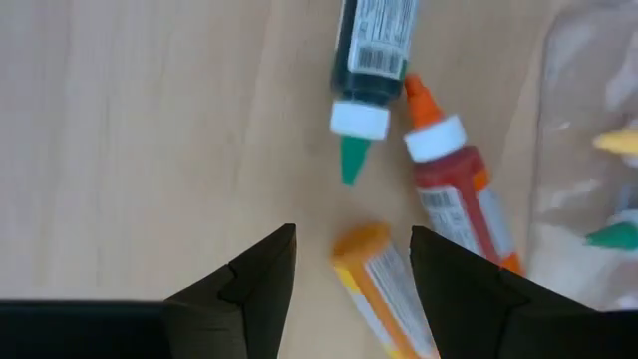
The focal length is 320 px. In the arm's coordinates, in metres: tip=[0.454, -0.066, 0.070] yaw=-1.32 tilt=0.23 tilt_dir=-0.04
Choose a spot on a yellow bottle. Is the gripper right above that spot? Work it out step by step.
Yellow bottle: at (378, 284)
Spot straight below the gripper: (331, 199)
Gap right in the image: about 0.019 m
Gap up in the image: about -0.036 m
Image right, in the arm's axes = (cos(yaw), sin(yaw)) = (cos(-1.32), sin(-1.32)) = (0.248, -0.969)
Image up, in the arm's axes = (-sin(yaw), cos(yaw)) = (0.969, 0.248)
Move = gap right * image right + gap up * image up = 0.019 * (0.248, -0.969) + (-0.036) * (0.969, 0.248) = (-0.030, -0.027) m
New position = tip + move = (0.454, -0.066) + (-0.030, -0.027) = (0.424, -0.093) m
Distance to move = sqrt((-0.030)^2 + (-0.027)^2) = 0.040 m
Lined up (within 0.02 m)? 0.040 >= 0.02, so no
